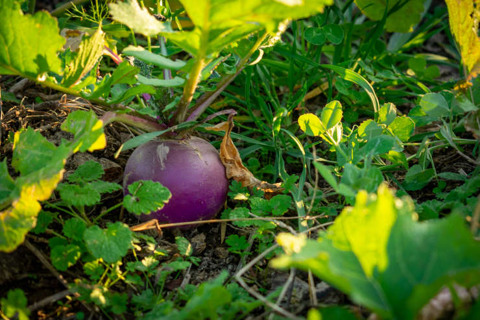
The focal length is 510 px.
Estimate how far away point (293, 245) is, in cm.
33.2
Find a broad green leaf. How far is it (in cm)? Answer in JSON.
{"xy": [153, 58], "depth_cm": 39.8}
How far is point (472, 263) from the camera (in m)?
0.291
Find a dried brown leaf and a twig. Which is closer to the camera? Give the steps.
Dried brown leaf: at (237, 161), depth ~ 48.6 cm
Twig: at (49, 300), depth ~ 38.1 cm
Compare the depths: 38.1 < 48.6
Answer: twig
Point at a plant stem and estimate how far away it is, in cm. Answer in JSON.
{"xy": [223, 83], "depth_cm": 47.6}
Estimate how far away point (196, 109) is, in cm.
48.4
